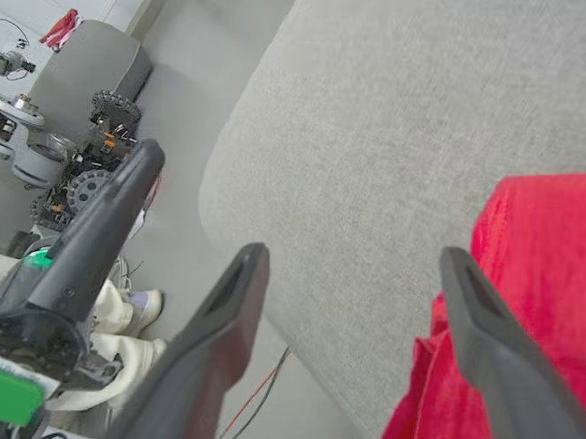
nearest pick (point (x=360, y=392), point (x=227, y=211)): point (x=360, y=392)
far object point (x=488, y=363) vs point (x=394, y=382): point (x=394, y=382)
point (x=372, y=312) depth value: 24 centimetres
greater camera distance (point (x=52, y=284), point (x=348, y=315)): point (x=348, y=315)
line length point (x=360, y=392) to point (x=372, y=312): 4 centimetres
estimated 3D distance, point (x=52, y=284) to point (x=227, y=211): 21 centimetres
